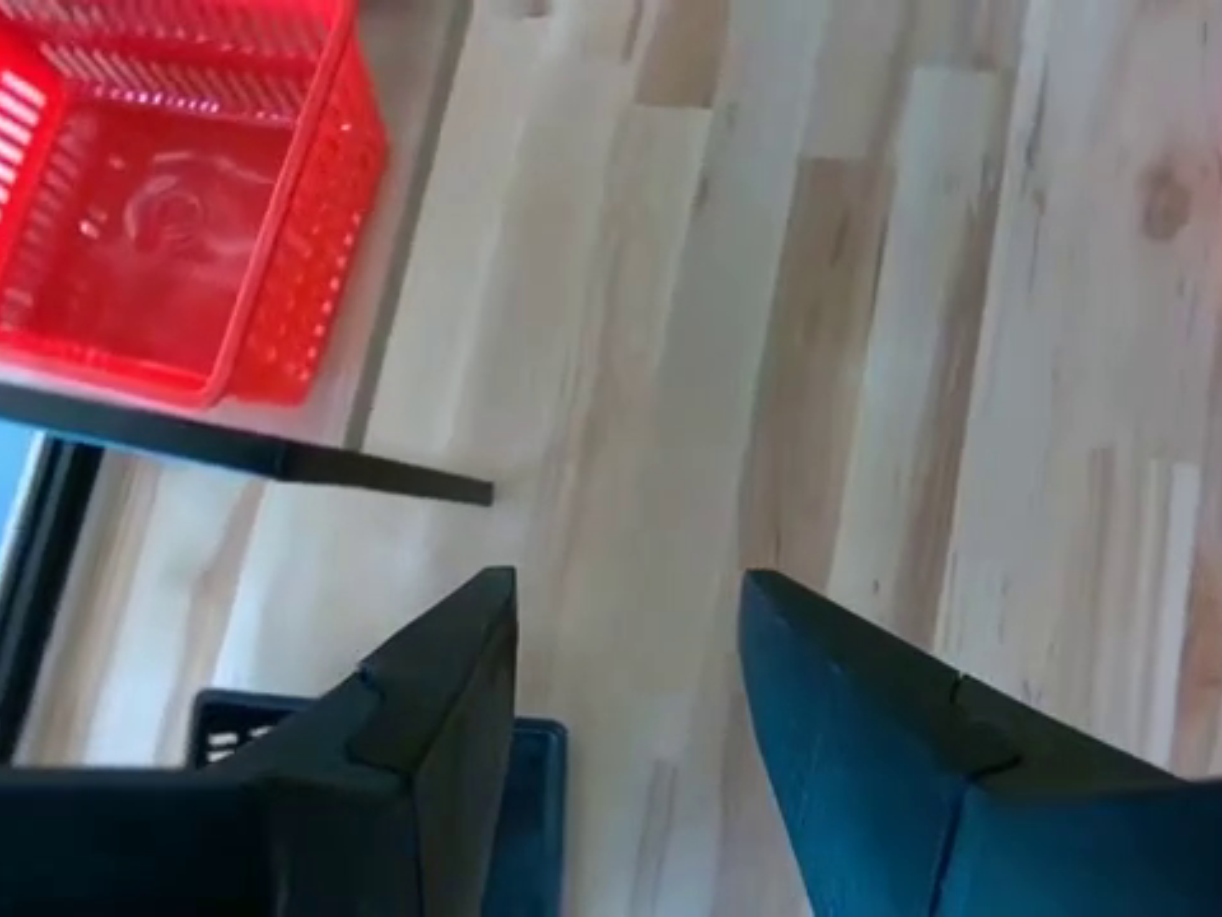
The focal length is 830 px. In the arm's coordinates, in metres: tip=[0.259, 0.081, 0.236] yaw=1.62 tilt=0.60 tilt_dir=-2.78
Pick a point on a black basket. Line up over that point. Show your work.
Black basket: at (238, 714)
Going straight down, the gripper lands at: (718, 637)
Gap right in the picture: about -0.194 m
Gap up in the picture: about -0.031 m
Picture right, in the arm's axes = (cos(yaw), sin(yaw)) = (cos(1.62), sin(1.62)) = (-0.049, 0.999)
Picture up, in the arm's axes = (-sin(yaw), cos(yaw)) = (-0.999, -0.049)
Move = gap right * picture right + gap up * picture up = -0.194 * (-0.049, 0.999) + (-0.031) * (-0.999, -0.049) = (0.040, -0.192) m
New position = tip + move = (0.259, 0.081) + (0.040, -0.192) = (0.299, -0.111) m
Distance to move = sqrt(0.040^2 + (-0.192)^2) = 0.196 m
Lined up to begin with (within 0.02 m)? 0.196 >= 0.02, so no
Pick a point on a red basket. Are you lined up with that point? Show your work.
Red basket: at (80, 199)
Going straight down, the gripper lands at: (718, 637)
Gap right in the picture: about -0.196 m
Gap up in the picture: about 0.142 m
Picture right, in the arm's axes = (cos(yaw), sin(yaw)) = (cos(1.62), sin(1.62)) = (-0.049, 0.999)
Picture up, in the arm's axes = (-sin(yaw), cos(yaw)) = (-0.999, -0.049)
Move = gap right * picture right + gap up * picture up = -0.196 * (-0.049, 0.999) + 0.142 * (-0.999, -0.049) = (-0.132, -0.203) m
New position = tip + move = (0.259, 0.081) + (-0.132, -0.203) = (0.127, -0.122) m
Distance to move = sqrt((-0.132)^2 + (-0.203)^2) = 0.242 m
Lined up (within 0.02 m)? 0.242 >= 0.02, so no
